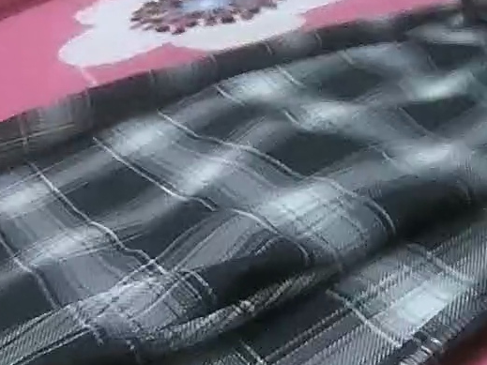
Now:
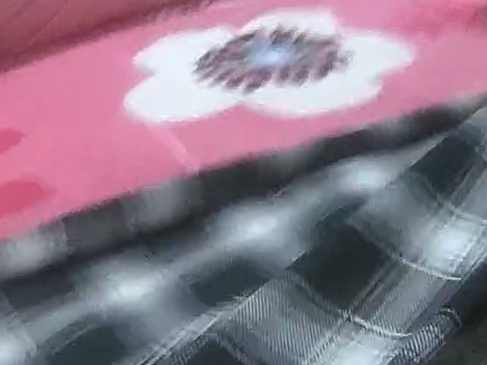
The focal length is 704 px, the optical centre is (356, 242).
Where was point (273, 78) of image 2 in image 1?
[204, 20]
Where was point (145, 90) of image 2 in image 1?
[81, 42]
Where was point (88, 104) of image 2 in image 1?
[25, 59]
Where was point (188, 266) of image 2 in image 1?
[64, 173]
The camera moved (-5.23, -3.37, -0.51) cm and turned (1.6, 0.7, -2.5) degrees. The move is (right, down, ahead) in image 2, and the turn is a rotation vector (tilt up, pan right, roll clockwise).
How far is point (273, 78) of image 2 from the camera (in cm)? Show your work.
Match in image 1: (204, 20)
Lens distortion: too large to triangulate
Estimated depth ≈ 49.5 cm
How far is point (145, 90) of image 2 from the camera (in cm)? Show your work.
Match in image 1: (81, 42)
Lens distortion: too large to triangulate
Estimated depth ≈ 48.5 cm
